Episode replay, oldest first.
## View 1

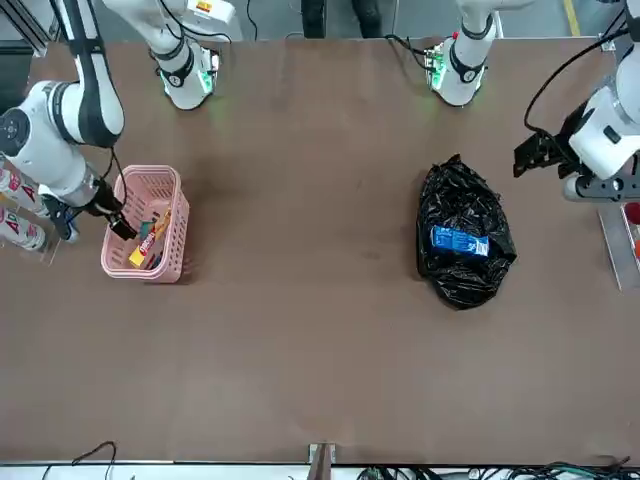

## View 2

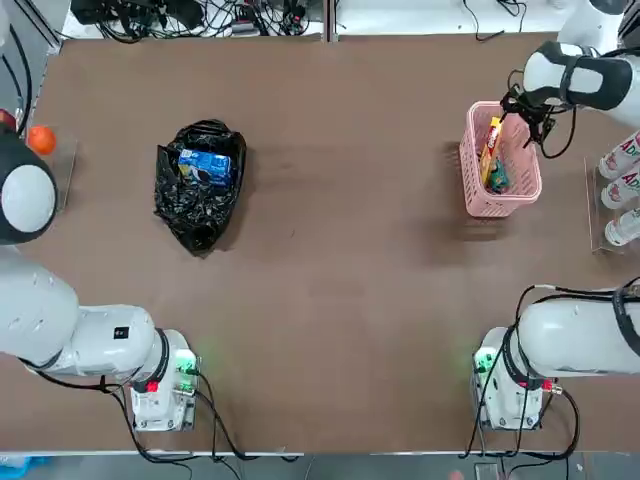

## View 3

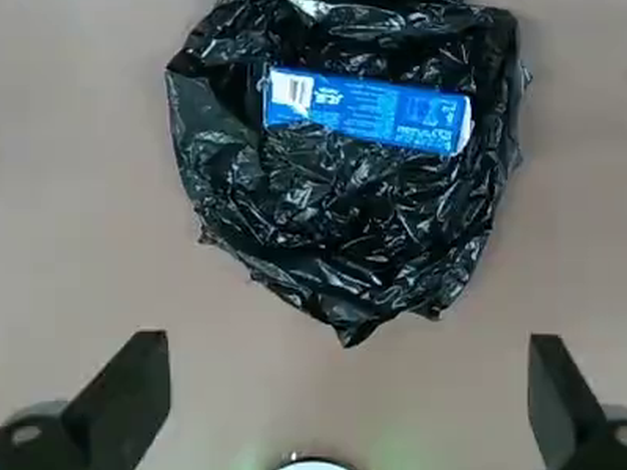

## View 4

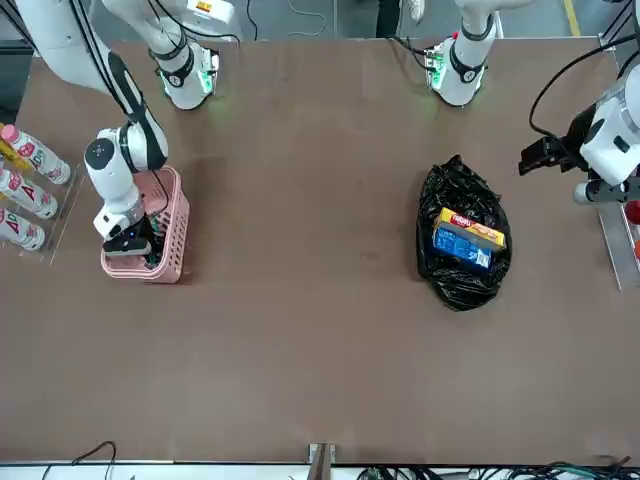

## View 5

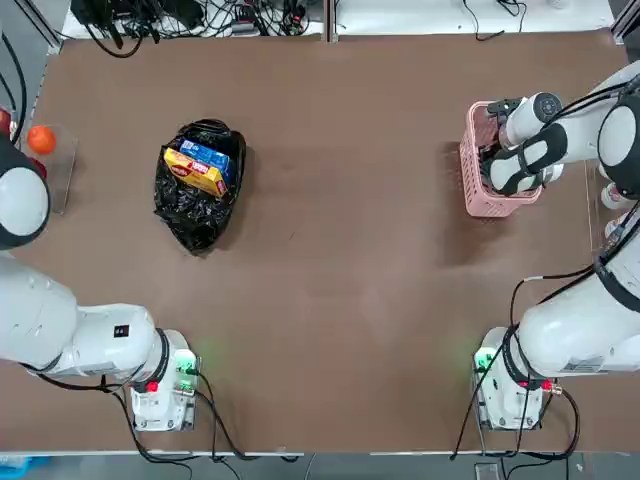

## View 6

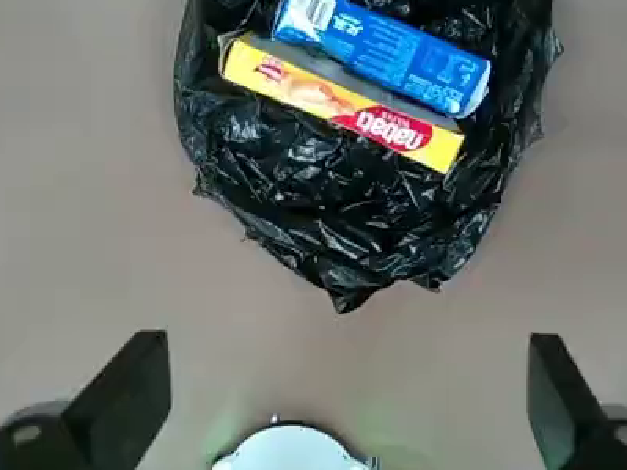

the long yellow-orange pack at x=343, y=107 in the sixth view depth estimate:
481 mm
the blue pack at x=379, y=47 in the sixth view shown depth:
500 mm
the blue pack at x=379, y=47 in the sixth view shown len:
186 mm
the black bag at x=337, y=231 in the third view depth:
631 mm
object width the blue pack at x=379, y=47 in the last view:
55 mm
